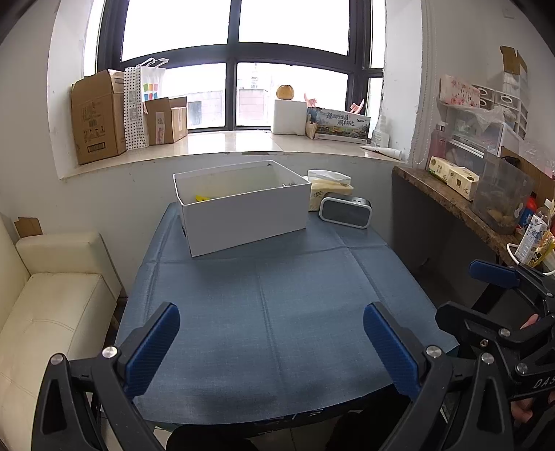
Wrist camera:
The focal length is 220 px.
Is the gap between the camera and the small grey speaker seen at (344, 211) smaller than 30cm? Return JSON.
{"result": false}
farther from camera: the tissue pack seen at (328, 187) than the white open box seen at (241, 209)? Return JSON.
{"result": true}
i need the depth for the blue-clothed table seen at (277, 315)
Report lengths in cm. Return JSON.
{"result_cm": 33.4}
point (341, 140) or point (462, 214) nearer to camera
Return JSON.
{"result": "point (462, 214)"}
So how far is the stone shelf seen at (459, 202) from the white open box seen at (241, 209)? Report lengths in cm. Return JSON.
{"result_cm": 67.4}
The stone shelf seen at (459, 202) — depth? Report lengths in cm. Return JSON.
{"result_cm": 54.7}
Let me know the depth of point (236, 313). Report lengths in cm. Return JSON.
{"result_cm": 33.0}
